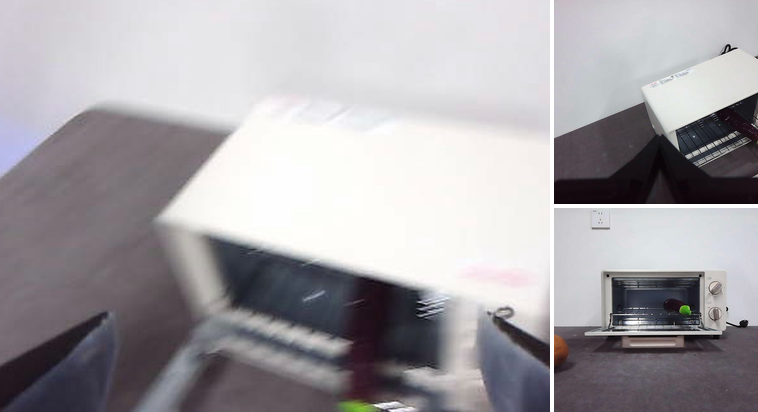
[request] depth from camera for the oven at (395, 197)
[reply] 0.531 m
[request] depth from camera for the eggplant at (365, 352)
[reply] 0.529 m
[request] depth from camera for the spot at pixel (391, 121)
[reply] 0.619 m
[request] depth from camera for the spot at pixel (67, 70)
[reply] 1.133 m
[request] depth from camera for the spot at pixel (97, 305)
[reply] 0.768 m
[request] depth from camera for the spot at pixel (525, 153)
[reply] 0.545 m
